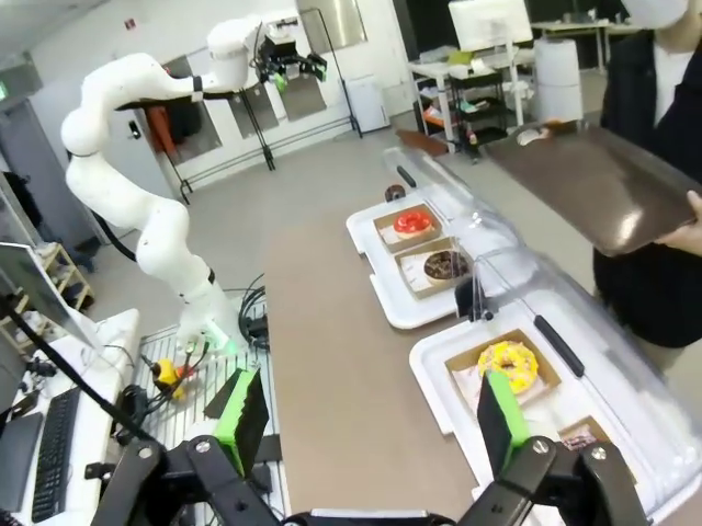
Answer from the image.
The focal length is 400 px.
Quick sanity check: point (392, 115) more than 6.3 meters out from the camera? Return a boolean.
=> False
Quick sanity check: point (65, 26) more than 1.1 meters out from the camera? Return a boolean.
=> True
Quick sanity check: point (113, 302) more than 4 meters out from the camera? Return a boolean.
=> False
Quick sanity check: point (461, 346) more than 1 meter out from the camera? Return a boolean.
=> False
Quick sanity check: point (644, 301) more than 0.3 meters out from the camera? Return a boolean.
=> True
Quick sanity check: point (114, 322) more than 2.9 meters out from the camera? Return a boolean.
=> False
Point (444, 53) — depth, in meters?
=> About 3.17 meters.
